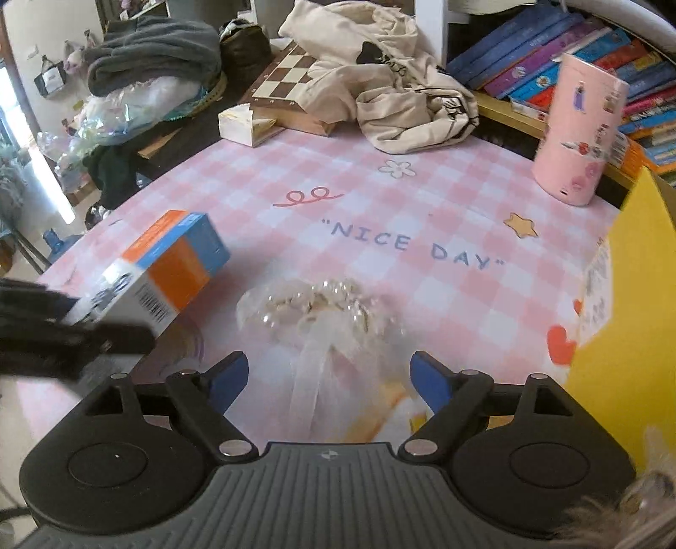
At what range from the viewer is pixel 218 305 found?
0.226m

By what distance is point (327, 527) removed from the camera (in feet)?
0.117

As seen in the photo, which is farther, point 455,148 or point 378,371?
point 455,148

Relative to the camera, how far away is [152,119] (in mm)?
341

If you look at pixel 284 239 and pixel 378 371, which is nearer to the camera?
pixel 378 371

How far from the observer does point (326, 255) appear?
9.82 inches

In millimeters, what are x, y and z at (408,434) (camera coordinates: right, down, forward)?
(46, 87, 160)

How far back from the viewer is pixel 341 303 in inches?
8.66

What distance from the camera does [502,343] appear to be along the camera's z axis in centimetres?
18.9

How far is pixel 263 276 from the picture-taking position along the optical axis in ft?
0.790

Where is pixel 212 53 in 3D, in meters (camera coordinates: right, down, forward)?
(-0.173, -0.344, 0.362)

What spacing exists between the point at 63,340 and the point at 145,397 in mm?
86

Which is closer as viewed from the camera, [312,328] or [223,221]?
[312,328]

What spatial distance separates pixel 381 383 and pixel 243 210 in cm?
20.6

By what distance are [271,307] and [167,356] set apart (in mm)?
85

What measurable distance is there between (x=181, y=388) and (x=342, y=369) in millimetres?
123

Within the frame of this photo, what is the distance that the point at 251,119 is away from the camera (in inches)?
14.03
